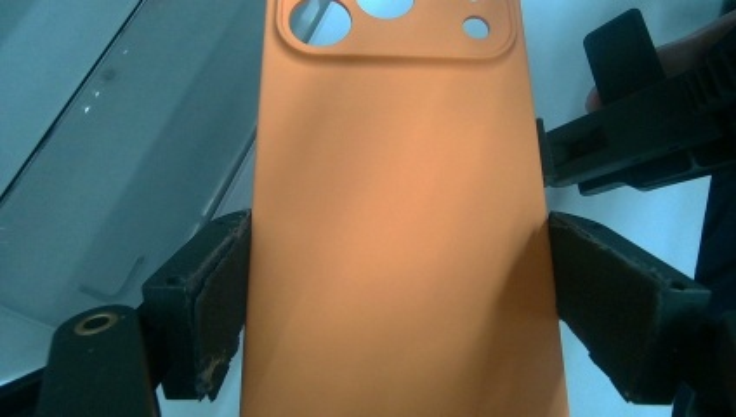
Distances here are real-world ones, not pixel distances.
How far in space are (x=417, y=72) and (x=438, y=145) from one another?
2.3cm

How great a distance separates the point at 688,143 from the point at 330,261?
0.345 ft

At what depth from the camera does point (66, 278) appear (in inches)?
6.36

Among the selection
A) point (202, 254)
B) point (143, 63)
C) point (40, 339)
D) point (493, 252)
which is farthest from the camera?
point (143, 63)

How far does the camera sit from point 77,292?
0.161 metres

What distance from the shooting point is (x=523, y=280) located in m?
0.094

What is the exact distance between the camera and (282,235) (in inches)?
3.72

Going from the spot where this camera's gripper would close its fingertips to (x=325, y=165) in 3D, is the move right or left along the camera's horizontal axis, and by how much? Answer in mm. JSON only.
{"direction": "left", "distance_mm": 21}

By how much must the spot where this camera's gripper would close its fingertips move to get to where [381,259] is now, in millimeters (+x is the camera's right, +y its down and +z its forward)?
(-6, 5, -19)

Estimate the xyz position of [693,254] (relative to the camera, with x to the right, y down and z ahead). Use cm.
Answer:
(16.3, 2.3, 18.7)

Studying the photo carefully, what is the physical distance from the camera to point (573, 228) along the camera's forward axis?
0.087m

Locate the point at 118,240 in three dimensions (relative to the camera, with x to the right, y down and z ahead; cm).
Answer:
(-11.1, 1.4, 16.7)

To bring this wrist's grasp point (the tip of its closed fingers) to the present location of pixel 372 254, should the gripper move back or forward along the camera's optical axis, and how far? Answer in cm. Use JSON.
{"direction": "back", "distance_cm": 1.9}

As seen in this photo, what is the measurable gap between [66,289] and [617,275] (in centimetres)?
19.9

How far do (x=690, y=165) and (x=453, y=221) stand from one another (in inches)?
3.25

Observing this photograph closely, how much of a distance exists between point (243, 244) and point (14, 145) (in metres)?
0.165

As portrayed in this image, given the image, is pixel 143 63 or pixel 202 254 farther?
pixel 143 63

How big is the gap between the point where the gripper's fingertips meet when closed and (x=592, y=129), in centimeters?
7.1

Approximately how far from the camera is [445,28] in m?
0.111

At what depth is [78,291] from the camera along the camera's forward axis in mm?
161

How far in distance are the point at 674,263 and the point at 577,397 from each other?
83 millimetres

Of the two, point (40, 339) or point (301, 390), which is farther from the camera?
point (40, 339)

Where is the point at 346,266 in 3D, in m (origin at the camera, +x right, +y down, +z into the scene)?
(-0.005, 0.014, 0.094)

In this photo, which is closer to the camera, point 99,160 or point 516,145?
point 516,145

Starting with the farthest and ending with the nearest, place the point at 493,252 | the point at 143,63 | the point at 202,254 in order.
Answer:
1. the point at 143,63
2. the point at 493,252
3. the point at 202,254

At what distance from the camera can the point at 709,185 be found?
0.644 ft

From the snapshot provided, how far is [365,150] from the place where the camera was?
100 millimetres
